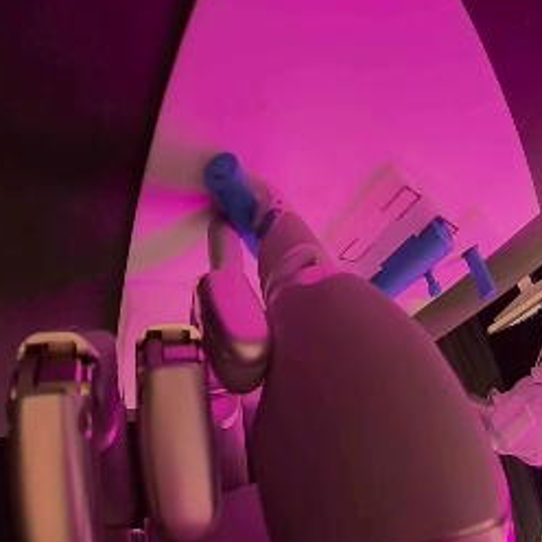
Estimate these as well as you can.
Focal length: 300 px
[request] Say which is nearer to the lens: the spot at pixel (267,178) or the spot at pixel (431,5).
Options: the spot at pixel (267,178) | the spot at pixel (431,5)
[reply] the spot at pixel (431,5)
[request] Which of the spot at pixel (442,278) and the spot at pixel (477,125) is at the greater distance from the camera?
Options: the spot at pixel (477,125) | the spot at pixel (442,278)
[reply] the spot at pixel (442,278)
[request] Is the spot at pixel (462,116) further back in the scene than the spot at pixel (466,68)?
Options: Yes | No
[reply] Yes
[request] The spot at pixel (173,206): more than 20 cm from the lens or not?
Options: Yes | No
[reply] No
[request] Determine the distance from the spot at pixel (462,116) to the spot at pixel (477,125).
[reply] 1.8 cm
